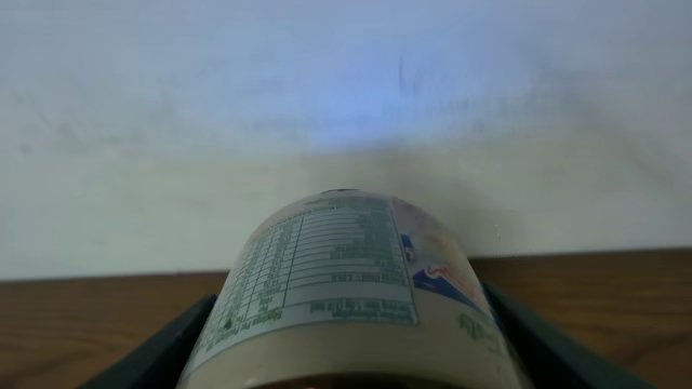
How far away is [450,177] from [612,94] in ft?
0.308

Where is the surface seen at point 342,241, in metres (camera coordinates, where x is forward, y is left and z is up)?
(0.078, 0.000, -0.011)

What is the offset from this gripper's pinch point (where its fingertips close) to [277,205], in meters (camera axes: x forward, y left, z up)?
(0.150, 0.045, 0.026)

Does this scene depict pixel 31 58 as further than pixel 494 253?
No

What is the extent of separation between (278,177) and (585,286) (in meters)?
0.246

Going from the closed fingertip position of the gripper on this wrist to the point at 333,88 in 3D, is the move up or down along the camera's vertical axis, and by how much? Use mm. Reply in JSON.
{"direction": "up", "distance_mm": 90}

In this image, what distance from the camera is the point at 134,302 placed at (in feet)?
1.021

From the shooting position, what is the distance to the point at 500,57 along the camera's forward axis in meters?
0.170

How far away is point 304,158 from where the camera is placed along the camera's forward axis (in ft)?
0.706

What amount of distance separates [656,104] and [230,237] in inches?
11.09

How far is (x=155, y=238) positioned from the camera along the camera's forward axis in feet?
0.915

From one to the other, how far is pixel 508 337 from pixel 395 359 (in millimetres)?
30

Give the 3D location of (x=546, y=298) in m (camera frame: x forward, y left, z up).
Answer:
(0.264, -0.155, -0.080)

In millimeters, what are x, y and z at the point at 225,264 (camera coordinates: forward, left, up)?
(303, 101, -62)

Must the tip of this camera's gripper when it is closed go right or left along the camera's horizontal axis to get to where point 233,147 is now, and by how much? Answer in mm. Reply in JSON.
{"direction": "left", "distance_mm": 65}

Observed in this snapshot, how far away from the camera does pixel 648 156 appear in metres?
0.209

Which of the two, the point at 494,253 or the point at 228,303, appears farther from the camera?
the point at 494,253

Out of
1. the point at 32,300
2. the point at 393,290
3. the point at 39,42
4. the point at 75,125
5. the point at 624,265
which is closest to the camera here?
the point at 393,290

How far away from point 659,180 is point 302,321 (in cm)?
26.7

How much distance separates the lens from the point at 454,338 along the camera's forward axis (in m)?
0.061

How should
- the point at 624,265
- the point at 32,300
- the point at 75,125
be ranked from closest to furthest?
the point at 75,125, the point at 624,265, the point at 32,300

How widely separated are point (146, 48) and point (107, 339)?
24.7cm

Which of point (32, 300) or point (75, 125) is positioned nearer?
point (75, 125)

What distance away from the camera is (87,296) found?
0.321m

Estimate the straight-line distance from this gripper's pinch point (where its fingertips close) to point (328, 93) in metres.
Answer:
0.127

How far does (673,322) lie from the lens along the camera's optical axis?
0.797 ft

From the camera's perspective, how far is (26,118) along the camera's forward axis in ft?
0.651
